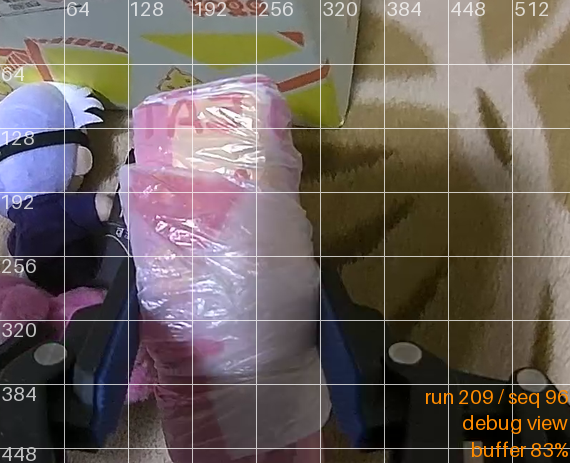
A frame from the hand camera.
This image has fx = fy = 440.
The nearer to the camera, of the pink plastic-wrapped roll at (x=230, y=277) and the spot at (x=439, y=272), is the pink plastic-wrapped roll at (x=230, y=277).
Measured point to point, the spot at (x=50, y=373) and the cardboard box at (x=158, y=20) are 4.2 inches apart.
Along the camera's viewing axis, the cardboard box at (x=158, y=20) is 4.8 inches out.
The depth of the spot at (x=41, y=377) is 2.8 inches.
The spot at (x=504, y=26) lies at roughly 7.1 inches from the camera.
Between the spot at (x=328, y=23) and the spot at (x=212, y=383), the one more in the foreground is the spot at (x=212, y=383).
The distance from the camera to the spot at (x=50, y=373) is 2.8 inches.
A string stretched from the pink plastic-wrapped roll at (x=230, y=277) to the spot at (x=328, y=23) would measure 3.4 inches.
